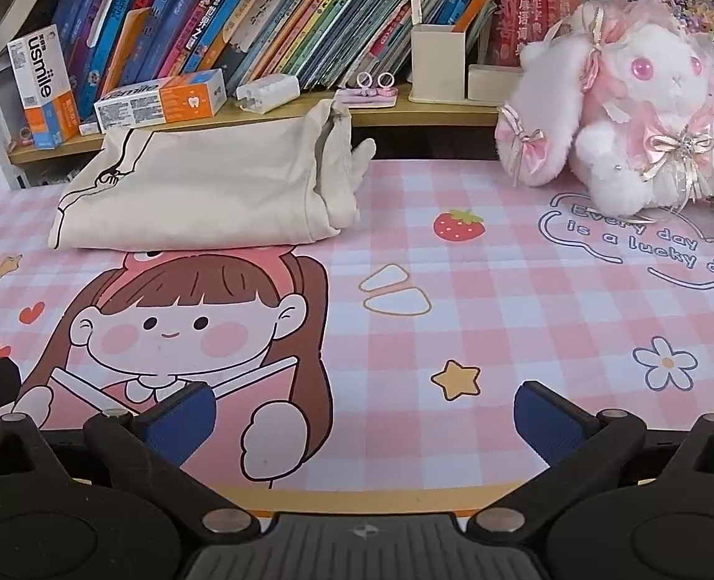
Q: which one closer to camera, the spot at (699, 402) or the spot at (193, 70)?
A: spot at (699, 402)
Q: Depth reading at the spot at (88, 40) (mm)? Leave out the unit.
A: 430
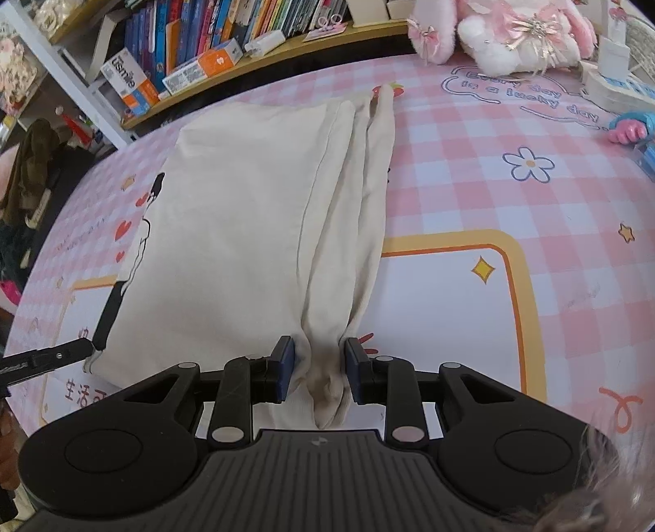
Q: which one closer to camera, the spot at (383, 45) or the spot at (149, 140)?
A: spot at (383, 45)
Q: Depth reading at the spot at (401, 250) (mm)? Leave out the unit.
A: 192
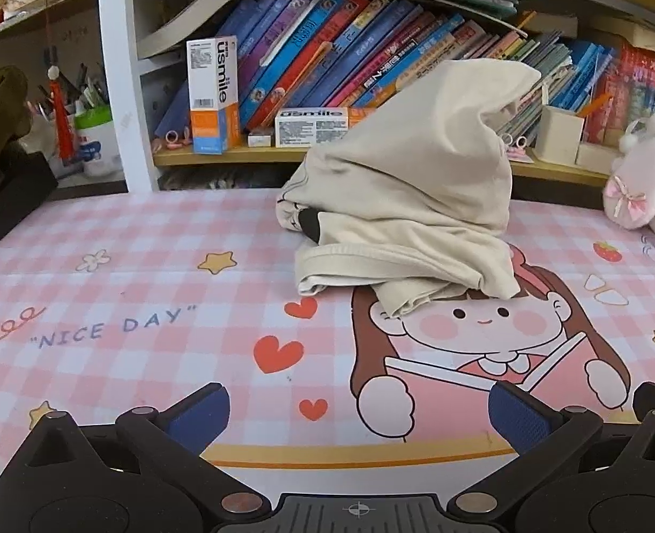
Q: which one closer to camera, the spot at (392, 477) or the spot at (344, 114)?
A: spot at (392, 477)
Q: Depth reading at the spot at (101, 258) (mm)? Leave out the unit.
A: 363
